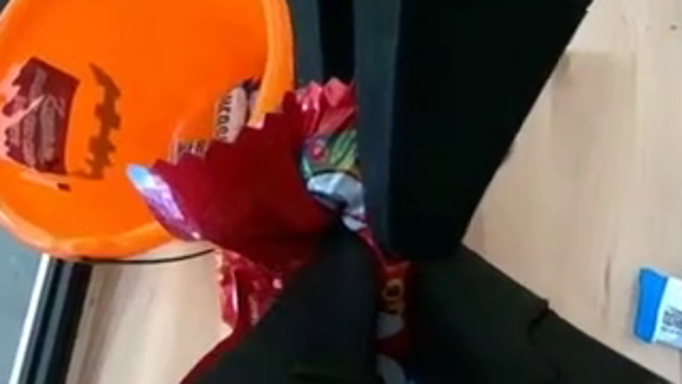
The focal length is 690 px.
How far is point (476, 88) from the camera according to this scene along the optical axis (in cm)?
8.5

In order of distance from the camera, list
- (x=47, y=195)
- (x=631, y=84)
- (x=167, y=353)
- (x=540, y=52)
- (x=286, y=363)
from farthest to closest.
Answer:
(x=167, y=353), (x=631, y=84), (x=47, y=195), (x=540, y=52), (x=286, y=363)

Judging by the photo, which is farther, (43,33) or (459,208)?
(43,33)

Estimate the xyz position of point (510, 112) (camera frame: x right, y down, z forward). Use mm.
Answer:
(22, -10, 89)

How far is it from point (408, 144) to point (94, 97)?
349 mm

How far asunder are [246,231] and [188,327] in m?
0.337

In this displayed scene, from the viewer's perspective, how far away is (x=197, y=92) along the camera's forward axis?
429mm

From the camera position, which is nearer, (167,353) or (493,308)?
(493,308)

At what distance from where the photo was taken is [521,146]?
0.383m

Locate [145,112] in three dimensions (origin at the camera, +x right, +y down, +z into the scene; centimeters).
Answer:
(-12.1, -5.0, 42.3)

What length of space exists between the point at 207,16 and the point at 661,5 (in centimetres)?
25.4

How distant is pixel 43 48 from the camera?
0.360 m

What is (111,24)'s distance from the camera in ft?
1.236

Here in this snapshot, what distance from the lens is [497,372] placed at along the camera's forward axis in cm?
6.4

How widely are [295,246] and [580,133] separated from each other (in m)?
0.310

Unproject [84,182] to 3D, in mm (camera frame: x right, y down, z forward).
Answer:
(-142, -6, 380)

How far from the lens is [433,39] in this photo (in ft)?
0.263

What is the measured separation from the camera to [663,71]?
369 millimetres

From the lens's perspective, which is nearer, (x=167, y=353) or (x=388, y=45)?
(x=388, y=45)

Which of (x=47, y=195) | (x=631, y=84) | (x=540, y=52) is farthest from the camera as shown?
(x=631, y=84)

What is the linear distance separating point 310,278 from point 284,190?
17mm

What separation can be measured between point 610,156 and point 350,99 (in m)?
0.305

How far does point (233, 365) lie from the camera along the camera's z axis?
0.064 meters
